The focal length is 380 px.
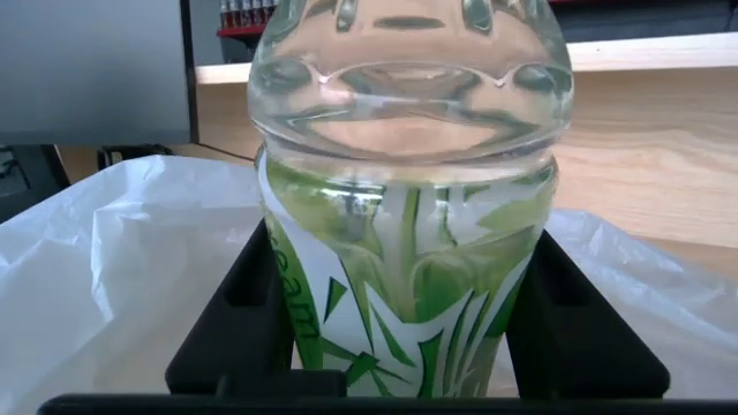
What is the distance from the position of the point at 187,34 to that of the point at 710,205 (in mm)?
544

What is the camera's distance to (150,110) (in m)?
0.403

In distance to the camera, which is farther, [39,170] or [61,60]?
[39,170]

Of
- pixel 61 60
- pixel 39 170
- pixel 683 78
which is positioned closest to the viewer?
pixel 683 78

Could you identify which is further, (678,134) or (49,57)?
(49,57)

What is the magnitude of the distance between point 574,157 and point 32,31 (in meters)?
0.607

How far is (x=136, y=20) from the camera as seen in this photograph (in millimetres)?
385

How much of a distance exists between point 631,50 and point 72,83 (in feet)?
1.789

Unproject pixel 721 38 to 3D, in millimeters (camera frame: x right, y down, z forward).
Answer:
(237, -114, 248)

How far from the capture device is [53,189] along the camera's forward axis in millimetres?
519

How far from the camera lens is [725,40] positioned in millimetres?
248

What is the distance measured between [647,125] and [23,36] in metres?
0.665

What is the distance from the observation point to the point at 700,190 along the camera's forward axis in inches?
13.79

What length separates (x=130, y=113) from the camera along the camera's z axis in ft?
1.342

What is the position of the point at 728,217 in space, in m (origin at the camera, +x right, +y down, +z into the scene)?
(0.340, 0.009, 0.348)

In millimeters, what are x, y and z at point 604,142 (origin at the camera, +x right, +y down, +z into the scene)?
(237, -65, 369)

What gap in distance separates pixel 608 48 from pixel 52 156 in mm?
652

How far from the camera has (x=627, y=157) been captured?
36.6cm

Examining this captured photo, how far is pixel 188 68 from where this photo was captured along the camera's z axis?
1.272 ft

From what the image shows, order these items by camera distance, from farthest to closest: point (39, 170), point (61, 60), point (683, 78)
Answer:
point (39, 170) → point (61, 60) → point (683, 78)

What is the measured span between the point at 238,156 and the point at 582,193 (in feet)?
1.543

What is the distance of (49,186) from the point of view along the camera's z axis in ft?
1.684
